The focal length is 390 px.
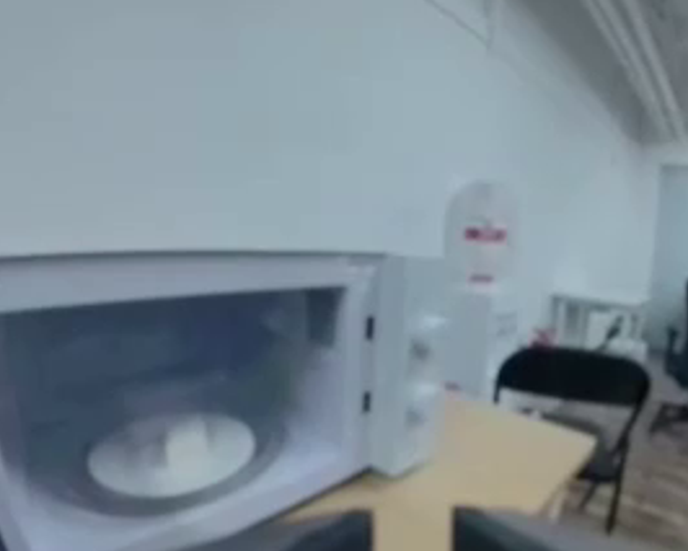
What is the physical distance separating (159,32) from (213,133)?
0.315m

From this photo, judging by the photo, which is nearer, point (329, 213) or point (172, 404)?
point (172, 404)

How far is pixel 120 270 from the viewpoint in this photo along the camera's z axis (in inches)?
8.88

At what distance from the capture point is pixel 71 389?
43.2 centimetres

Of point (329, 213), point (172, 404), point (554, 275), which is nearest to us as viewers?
point (172, 404)

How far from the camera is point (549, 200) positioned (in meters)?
2.167

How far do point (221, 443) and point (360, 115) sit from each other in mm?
1229

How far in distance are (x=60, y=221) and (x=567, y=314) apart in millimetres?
2612

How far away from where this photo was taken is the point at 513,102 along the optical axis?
1906 millimetres

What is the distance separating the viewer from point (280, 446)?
37.4cm

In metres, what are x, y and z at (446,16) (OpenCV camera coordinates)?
(0.423, -1.189, 1.583)

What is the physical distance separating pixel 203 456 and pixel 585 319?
257.2 centimetres

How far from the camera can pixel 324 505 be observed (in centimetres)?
34.1

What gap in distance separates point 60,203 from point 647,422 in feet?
9.030

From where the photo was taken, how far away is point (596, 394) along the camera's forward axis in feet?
2.648

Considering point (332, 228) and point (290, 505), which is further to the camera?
point (332, 228)

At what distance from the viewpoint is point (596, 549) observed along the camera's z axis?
56mm

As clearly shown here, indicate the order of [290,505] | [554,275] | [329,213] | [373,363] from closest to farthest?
[290,505] → [373,363] → [329,213] → [554,275]

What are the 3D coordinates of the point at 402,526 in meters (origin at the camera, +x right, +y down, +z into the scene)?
(0.048, 0.230, 0.312)

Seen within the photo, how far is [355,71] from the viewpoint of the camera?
132.0 cm

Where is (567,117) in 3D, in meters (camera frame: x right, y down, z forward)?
(1.482, -1.120, 2.318)

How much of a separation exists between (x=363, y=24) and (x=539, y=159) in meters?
1.325

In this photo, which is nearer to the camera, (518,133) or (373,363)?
(373,363)
